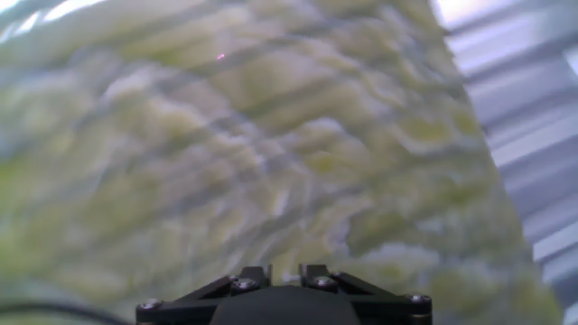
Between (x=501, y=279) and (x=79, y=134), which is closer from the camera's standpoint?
(x=79, y=134)

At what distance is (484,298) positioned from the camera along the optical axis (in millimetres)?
299

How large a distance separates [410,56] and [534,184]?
0.439 ft

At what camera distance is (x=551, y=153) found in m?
0.309

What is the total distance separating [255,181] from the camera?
288 mm

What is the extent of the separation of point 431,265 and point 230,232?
14.7 centimetres

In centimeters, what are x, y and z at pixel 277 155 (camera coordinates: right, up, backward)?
(-1.0, 0.2, -29.0)

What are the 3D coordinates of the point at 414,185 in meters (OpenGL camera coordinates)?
(0.089, -0.020, -0.297)

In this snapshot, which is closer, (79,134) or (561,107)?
(79,134)

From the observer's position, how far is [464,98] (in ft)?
0.990

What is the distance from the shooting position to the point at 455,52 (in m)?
0.304

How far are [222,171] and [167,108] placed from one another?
0.190 feet

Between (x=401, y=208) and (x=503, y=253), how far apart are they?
83 millimetres

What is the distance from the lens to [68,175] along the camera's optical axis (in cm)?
27.8

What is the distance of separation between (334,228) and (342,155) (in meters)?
0.053

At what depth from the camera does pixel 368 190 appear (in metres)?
0.294

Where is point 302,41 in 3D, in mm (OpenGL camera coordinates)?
(7, 84, -293)

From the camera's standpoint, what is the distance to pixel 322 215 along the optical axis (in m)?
0.291

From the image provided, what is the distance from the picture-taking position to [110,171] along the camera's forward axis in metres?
0.280

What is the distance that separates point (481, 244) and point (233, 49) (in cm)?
22.9
